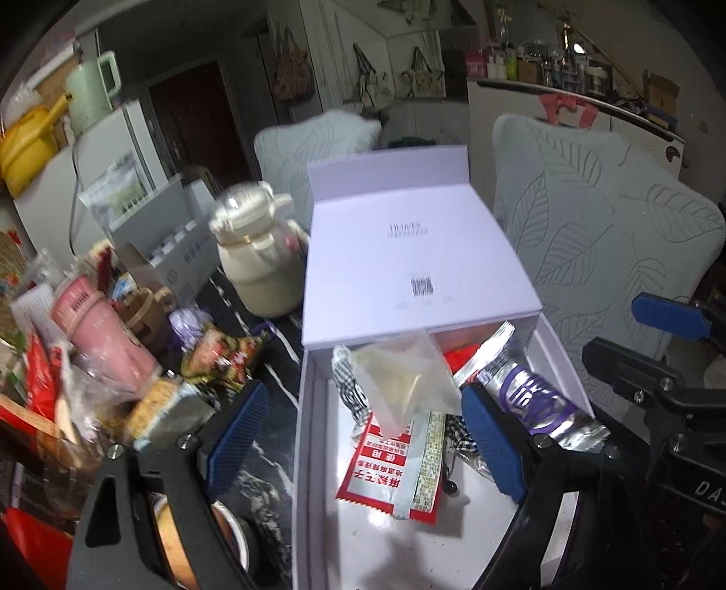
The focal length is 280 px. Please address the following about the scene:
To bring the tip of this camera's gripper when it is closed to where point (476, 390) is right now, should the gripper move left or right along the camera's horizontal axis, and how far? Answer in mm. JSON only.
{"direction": "right", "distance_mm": 48}

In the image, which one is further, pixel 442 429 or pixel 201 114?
pixel 201 114

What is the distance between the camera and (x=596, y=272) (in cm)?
32.2

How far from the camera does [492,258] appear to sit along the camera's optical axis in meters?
0.263

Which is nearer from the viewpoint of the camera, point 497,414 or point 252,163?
point 497,414

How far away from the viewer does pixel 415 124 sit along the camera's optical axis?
1.796 metres

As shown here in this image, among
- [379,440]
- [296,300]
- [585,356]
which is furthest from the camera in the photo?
[296,300]

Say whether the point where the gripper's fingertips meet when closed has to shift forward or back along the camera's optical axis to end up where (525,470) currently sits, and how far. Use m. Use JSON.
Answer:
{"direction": "back", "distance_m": 0.070}

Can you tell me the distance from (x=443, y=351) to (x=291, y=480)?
0.599 ft

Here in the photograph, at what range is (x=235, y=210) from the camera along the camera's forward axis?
26.4cm

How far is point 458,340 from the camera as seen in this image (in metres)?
0.238

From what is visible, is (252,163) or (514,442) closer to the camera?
(514,442)

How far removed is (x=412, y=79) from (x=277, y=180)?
1875 millimetres

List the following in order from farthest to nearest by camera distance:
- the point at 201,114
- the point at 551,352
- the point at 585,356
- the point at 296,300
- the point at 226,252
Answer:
the point at 201,114 > the point at 296,300 > the point at 226,252 > the point at 551,352 > the point at 585,356

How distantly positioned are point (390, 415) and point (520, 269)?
19.5 centimetres

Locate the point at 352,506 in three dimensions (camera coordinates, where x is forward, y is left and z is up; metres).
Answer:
(0.184, 0.008, -0.162)

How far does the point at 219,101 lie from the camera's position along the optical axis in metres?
2.418

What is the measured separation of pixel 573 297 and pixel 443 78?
230.0 centimetres

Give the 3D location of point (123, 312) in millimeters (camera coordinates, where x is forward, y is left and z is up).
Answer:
(320, 378, -9)

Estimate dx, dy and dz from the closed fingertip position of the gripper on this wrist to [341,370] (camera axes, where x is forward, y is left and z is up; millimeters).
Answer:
(90, 16, -16)

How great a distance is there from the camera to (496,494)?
16.7 centimetres

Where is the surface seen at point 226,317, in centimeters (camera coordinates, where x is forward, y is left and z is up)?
(37.9, 20.2, -1.5)

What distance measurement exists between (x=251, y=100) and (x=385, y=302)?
3.384m

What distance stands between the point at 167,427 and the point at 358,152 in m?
0.401

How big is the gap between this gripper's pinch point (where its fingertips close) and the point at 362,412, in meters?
0.086

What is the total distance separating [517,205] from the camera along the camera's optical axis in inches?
15.38

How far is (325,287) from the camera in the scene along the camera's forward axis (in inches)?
10.68
